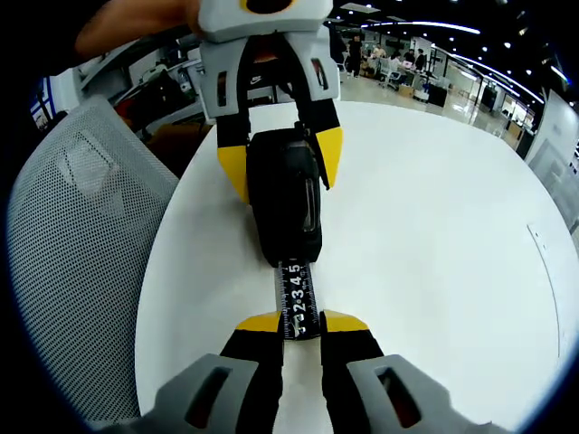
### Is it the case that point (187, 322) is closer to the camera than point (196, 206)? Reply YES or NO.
YES.

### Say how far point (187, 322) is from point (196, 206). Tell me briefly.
The vector from point (187, 322) to point (196, 206) has a length of 0.130 m.

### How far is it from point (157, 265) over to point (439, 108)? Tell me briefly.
Measured in 3D, the distance from point (157, 265) to point (439, 108) is 5.059 m.

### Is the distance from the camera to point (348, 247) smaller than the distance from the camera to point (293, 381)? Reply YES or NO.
NO.

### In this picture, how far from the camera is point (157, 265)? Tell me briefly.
Point (157, 265) appears at a camera distance of 0.153 m.

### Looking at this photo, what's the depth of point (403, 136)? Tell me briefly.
The distance from the camera to point (403, 136) is 0.297 m.

